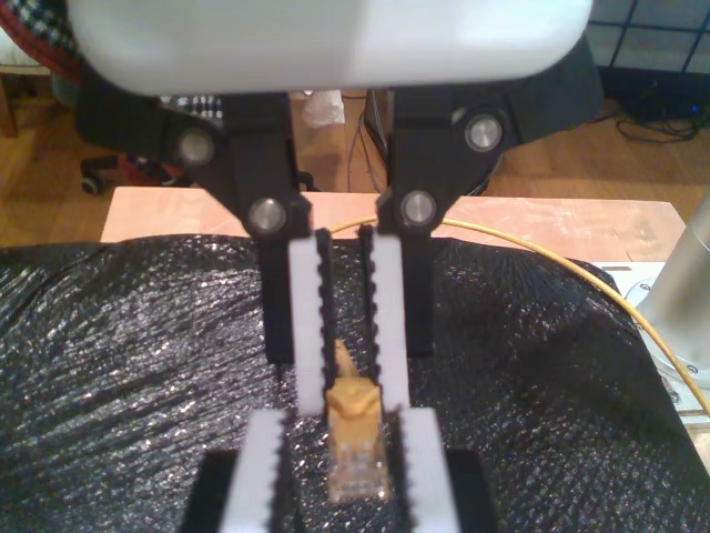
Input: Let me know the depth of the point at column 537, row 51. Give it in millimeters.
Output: 101 mm
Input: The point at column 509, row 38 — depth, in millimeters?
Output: 99 mm
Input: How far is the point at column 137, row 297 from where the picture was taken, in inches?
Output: 18.7 in
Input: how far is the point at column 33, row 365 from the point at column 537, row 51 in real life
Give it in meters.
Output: 0.413 m
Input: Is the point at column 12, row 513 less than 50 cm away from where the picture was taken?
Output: yes
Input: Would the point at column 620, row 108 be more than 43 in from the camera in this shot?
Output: yes
